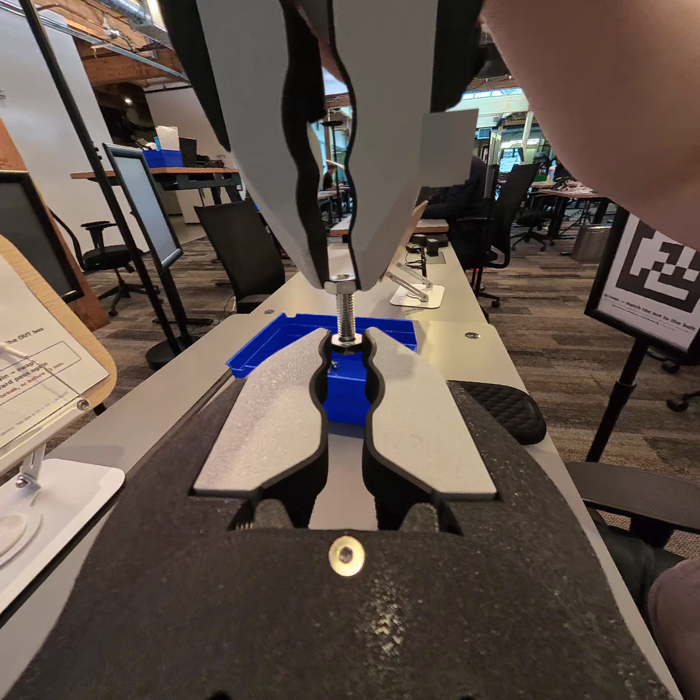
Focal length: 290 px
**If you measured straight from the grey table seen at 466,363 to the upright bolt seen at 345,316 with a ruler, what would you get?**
55.9 centimeters

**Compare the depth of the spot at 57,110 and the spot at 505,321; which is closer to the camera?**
the spot at 505,321

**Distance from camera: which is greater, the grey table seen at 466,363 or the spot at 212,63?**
the grey table seen at 466,363

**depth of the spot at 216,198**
298.0 centimeters

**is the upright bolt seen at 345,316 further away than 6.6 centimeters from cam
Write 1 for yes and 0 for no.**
1

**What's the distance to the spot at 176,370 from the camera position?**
64.6 centimeters

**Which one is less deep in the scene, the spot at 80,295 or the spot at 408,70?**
the spot at 408,70

